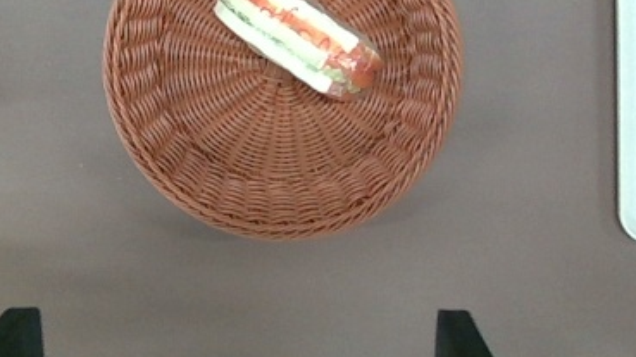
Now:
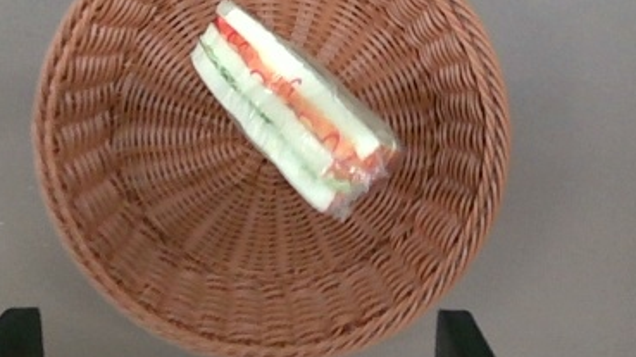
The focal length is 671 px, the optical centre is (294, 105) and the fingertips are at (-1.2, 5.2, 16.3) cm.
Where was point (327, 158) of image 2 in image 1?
[323, 55]
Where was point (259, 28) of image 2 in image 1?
out of view
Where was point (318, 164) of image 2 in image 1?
[317, 60]
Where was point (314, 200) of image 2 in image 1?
[318, 88]
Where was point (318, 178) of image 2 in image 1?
[318, 71]
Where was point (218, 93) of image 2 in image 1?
[237, 31]
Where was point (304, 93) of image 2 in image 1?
[301, 17]
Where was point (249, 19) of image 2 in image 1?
out of view
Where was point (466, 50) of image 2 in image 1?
out of view
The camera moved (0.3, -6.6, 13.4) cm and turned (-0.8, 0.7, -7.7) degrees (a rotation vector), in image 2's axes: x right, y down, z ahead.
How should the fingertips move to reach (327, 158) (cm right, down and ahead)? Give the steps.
Match in image 1: (323, 55)
Lens distortion: small
Corrected for the turn = (323, 55) rotated by (0.8, -0.7, 7.7) degrees = (322, 49)
Shift in y = 49 - 158 = -109 px
Pixels from centre = 49 - 105 = -56 px
Depth = (focal length × move down - pixels from centre × move ahead) / shift = (671 × (-6.6) - (-56) × 13.4) / (-109) = (-4428.6 - (-750.4)) / (-109) = -3678.2 / (-109) = 33.7 cm
Right of the camera = (x - centre x) × depth / focal length = (327 - 294) × 33.7 / 671 = 1.7 cm
Down from the camera = (y - centre y) × depth / focal length = (158 - 105) × 33.7 / 671 = 2.7 cm
Offset = (right, down, depth) - fingertips = (1.7, 2.7, 33.7) - (-1.2, 5.2, 16.3) = (2.9, -2.5, 17.4) cm
If I closed now, would that point be between the fingertips? no
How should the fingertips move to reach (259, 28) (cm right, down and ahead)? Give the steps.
Match in image 1: out of view, so can't triangulate
Depth by eye ≈ 39.1 cm
Right of the camera = (x - centre x) × depth / focal length = (259 - 294) × 39.1 / 671 = -2.0 cm
Down from the camera = (y - centre y) × depth / focal length = (28 - 105) × 39.1 / 671 = -4.5 cm
Offset = (right, down, depth) - fingertips = (-2.0, -4.5, 39.1) - (-1.2, 5.2, 16.3) = (-0.8, -9.7, 22.8) cm
If I closed now, would that point be between the fingertips? no
